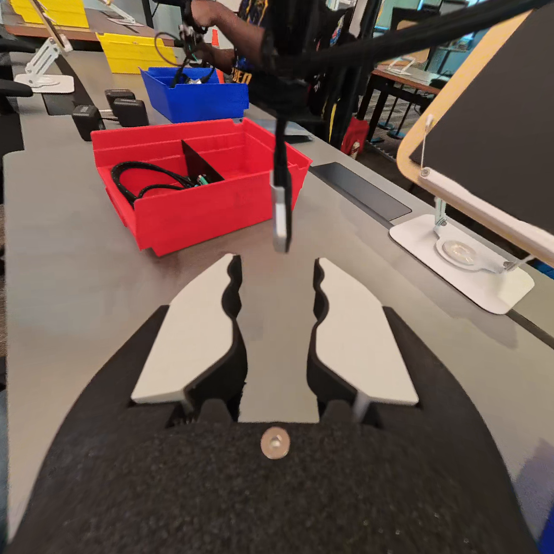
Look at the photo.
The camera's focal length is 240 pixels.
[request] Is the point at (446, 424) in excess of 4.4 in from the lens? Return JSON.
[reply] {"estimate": false}
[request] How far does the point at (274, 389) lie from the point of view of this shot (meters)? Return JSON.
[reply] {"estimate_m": 0.253}
